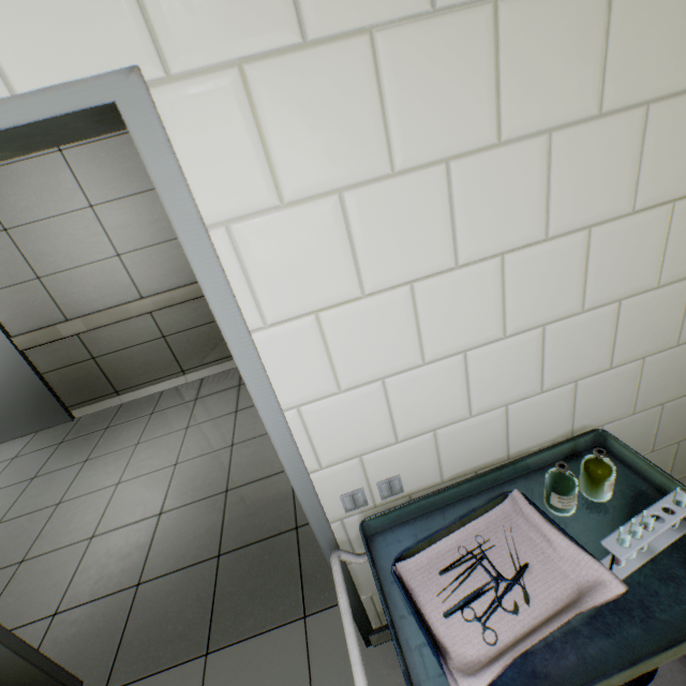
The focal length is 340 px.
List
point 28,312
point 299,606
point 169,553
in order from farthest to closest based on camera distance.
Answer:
point 28,312 > point 169,553 > point 299,606

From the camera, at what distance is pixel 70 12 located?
547 millimetres

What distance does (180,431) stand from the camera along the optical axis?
11.1 ft

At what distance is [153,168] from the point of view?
645 mm

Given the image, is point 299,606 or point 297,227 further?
point 299,606

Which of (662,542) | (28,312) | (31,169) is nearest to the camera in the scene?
(662,542)

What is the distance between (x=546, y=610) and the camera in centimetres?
85

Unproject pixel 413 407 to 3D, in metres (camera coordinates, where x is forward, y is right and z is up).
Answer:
(1.03, 0.21, -0.20)

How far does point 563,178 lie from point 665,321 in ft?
2.14

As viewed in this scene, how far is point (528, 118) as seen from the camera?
2.48ft

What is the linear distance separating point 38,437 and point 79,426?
0.50m

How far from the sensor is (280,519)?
2.24 metres

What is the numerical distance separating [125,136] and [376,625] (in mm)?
4147

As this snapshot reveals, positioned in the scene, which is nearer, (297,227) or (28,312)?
(297,227)

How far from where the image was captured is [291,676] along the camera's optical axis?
1.52m

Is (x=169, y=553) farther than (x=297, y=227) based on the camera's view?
Yes

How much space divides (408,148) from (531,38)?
31 cm

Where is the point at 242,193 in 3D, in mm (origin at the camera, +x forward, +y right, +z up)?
(703, -205, 307)

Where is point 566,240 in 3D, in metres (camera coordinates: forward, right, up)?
(0.90, 0.59, 0.27)

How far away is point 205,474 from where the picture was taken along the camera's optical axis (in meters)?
2.77

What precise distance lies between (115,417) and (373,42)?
4480 millimetres

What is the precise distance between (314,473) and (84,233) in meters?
3.73

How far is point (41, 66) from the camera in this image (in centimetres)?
57
